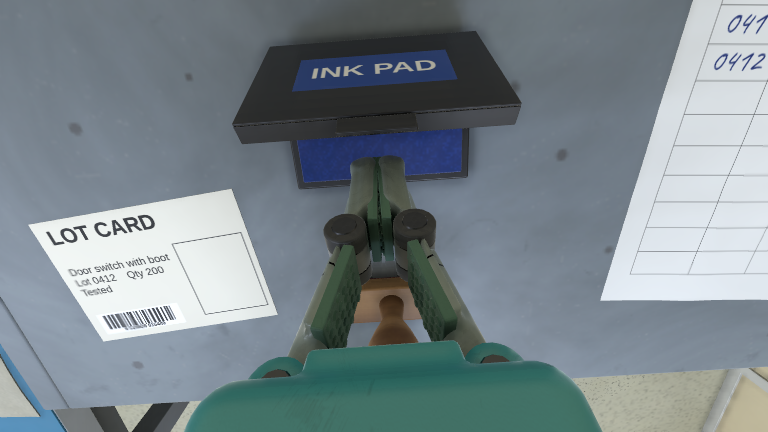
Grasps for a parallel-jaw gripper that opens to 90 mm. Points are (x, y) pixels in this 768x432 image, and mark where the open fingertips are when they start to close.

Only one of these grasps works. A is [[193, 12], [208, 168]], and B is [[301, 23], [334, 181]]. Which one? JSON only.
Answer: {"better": "B", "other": "misses"}

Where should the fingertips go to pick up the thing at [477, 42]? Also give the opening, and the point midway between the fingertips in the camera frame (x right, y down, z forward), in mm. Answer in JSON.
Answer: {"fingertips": [[353, 30], [373, 163]], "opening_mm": 55, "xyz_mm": [-9, -51, 132]}

